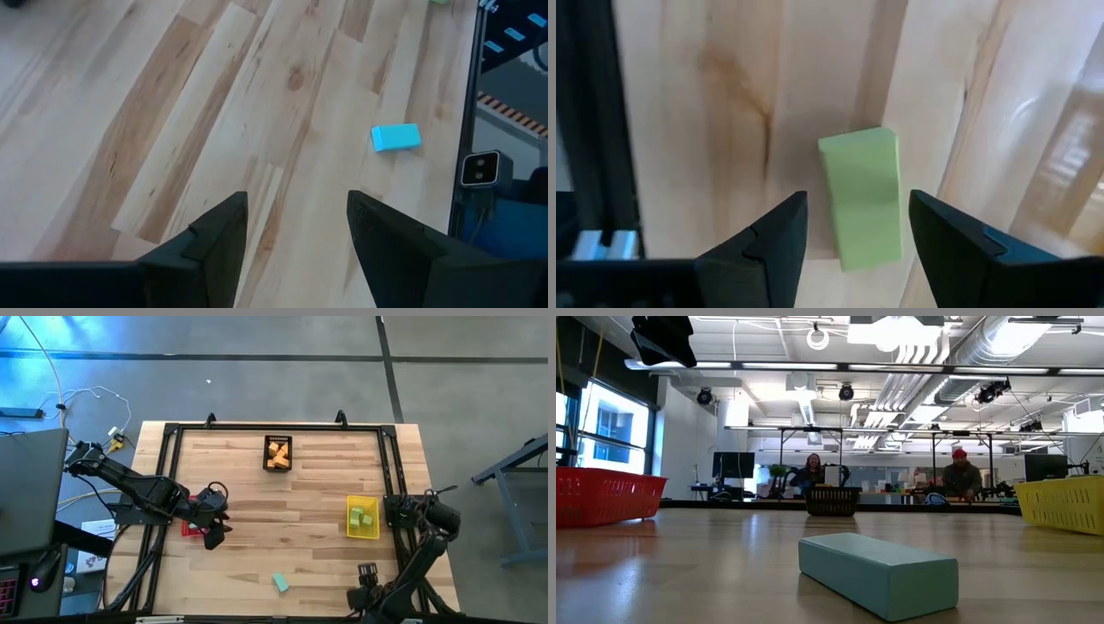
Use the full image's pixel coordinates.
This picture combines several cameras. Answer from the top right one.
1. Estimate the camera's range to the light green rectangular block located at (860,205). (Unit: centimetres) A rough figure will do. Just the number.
12
